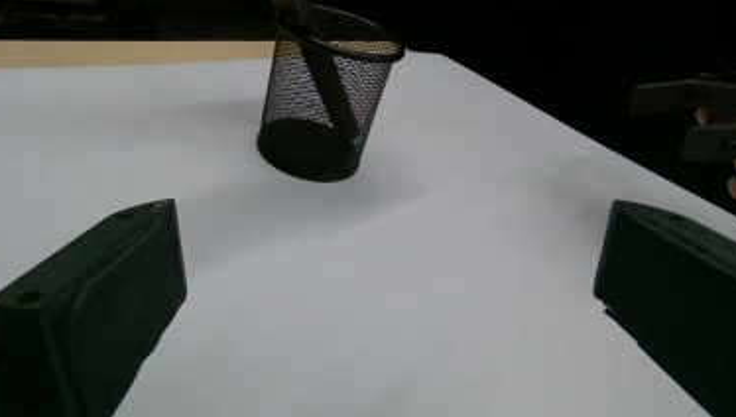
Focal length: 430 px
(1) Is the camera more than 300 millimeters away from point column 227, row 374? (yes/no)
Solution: No
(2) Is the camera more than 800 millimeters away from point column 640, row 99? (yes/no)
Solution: No
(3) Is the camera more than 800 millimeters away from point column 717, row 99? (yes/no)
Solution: No
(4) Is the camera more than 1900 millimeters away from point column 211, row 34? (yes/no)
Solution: No
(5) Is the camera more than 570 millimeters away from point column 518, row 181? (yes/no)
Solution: No
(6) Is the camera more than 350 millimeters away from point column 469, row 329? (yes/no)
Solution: No
